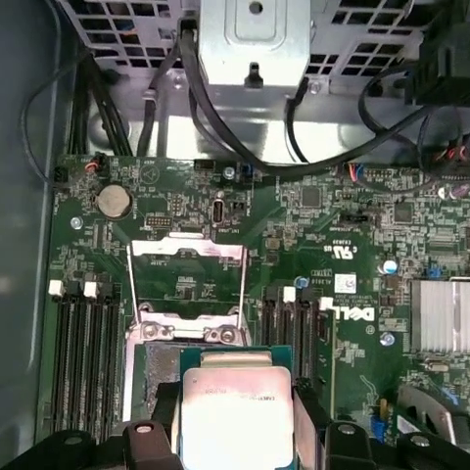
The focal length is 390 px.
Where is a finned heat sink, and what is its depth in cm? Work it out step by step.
Pixel: (453, 315)
Opposite edges: (453, 281), (453, 352)
Span in the image = 352 − 281 = 71 px
Physical span ≈ 4.1 cm
Distance = focal length × physical span ÷ span in the image = 390 × 4.1 ÷ 71 = 22.5 cm
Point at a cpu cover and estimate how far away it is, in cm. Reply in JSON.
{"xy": [187, 248], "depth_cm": 24.1}
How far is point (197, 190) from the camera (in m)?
0.25
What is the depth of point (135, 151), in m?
0.27
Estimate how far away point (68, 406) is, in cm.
23.2
